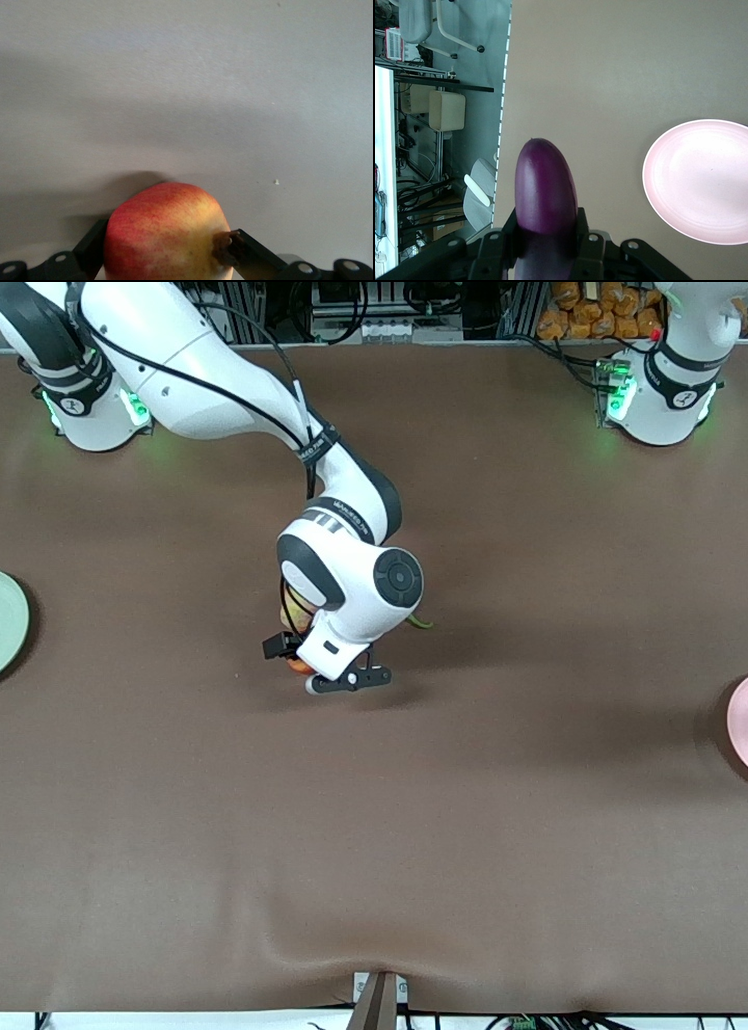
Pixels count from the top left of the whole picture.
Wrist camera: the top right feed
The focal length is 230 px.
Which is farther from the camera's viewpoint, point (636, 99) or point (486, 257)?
point (636, 99)

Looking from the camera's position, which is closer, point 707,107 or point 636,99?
point 707,107

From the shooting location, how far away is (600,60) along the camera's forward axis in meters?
0.467

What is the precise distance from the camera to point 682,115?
38.7 centimetres

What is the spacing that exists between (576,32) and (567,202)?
0.460 meters

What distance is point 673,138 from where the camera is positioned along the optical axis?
38.5cm

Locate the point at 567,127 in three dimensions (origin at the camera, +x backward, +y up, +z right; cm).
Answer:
(-53.4, 3.5, 1.0)

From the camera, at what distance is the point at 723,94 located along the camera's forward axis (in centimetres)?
34.9

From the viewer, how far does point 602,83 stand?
46.9 cm

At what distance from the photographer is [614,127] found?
0.464 meters

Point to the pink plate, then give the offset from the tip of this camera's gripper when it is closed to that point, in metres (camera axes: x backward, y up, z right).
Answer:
[698, 180], offset (-0.209, -0.002, 0.236)

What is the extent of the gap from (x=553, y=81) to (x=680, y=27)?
0.925 ft

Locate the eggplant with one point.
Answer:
[544,201]

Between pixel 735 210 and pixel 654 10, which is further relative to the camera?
pixel 654 10

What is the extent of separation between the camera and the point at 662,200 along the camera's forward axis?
0.406 m

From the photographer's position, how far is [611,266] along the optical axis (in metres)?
0.105

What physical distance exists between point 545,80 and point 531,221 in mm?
480

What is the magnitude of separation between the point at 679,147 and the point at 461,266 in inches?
14.87

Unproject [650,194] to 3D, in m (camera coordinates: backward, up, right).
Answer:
(-0.409, -0.095, 0.159)
